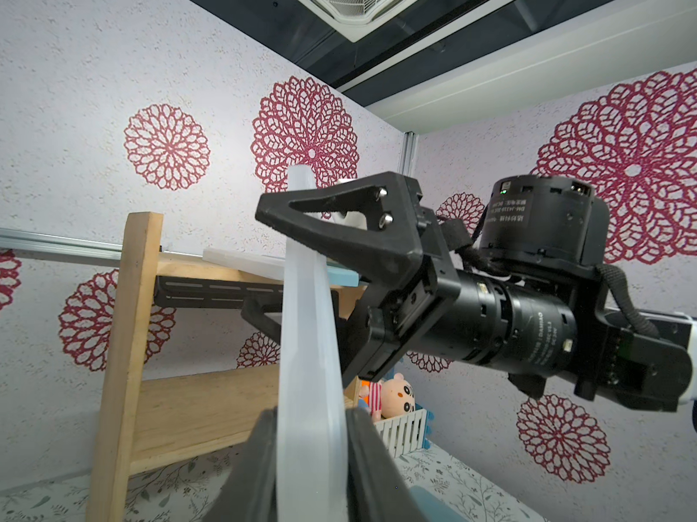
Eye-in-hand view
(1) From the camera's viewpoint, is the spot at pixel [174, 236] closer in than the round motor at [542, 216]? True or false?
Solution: false
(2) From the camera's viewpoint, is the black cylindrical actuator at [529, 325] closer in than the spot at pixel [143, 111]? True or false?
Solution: true
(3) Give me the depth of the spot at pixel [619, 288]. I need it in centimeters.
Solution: 19.4
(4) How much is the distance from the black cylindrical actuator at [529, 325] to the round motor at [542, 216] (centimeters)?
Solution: 6.4
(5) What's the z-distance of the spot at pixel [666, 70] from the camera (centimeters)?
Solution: 69.0
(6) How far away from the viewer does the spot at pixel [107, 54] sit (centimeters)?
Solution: 49.8
